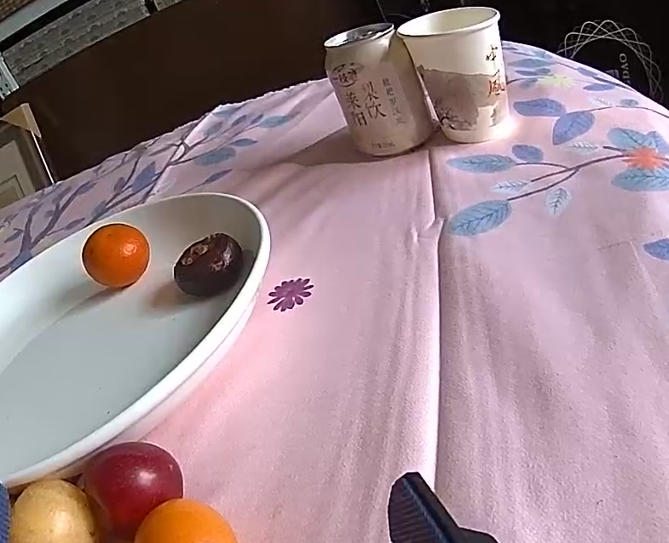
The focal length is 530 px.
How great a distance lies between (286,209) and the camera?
0.36 metres

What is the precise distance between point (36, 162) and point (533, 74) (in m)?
1.14

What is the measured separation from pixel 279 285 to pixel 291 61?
37.11 inches

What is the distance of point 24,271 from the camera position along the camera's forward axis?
1.177ft

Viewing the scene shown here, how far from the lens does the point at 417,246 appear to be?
282 millimetres

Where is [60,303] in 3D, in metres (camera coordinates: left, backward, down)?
(0.197, -0.344, 0.020)

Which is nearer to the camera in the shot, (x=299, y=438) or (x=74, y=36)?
(x=299, y=438)

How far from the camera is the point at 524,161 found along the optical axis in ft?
1.02

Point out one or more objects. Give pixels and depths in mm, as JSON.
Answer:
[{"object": "pale drink can", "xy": [373, 91], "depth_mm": 355}, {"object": "paper cup", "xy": [458, 74], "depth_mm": 326}]

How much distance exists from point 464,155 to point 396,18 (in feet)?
2.61

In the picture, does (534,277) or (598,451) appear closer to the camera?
(598,451)

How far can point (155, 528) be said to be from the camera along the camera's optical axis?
0.486 feet

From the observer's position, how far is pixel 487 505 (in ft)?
0.51

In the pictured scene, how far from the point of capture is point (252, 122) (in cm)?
53.4

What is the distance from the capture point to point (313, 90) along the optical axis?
56.4cm

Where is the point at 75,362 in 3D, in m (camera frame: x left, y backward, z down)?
(0.152, -0.279, 0.053)

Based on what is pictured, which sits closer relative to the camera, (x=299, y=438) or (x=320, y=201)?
(x=299, y=438)

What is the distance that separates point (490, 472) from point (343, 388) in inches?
2.98
